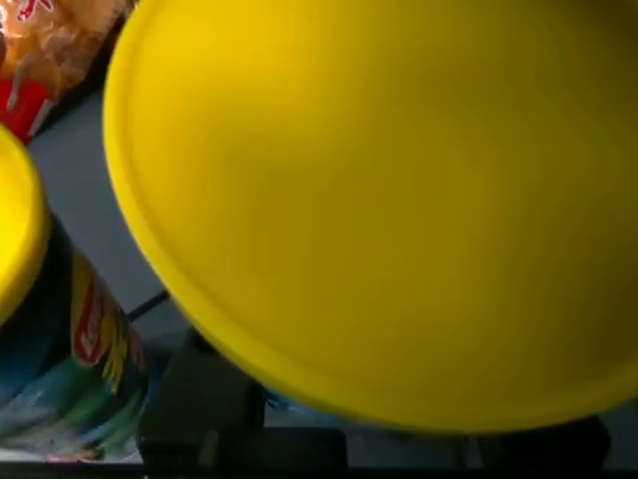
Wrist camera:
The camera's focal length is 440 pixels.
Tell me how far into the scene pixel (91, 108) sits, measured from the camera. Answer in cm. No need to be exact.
About 37 centimetres

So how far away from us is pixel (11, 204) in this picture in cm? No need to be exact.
About 8 centimetres

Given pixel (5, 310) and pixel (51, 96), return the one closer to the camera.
Pixel (5, 310)

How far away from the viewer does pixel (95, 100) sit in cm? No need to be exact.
About 37 centimetres

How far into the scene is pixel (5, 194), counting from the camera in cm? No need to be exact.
About 8 centimetres

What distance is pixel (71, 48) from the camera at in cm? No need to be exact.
About 32 centimetres

